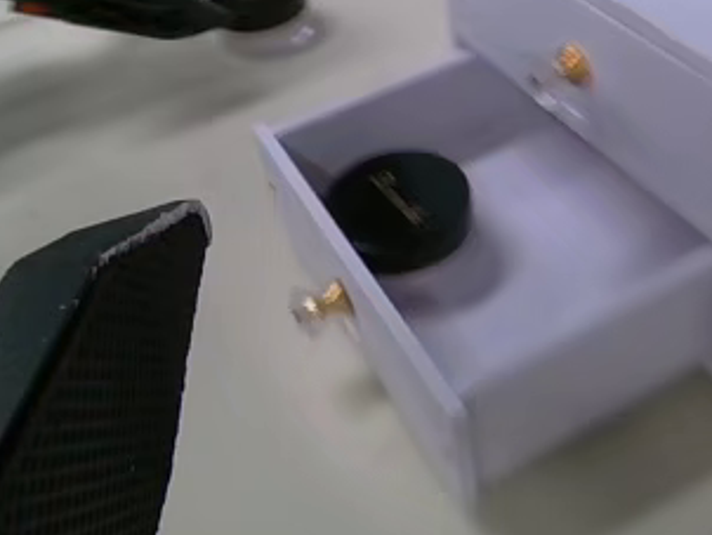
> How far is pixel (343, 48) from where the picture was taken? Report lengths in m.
0.484
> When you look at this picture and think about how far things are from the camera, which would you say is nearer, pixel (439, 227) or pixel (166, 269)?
pixel (166, 269)
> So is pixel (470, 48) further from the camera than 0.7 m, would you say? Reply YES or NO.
NO.
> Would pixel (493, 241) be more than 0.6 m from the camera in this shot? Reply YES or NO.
NO.
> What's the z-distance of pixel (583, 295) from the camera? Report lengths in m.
0.326
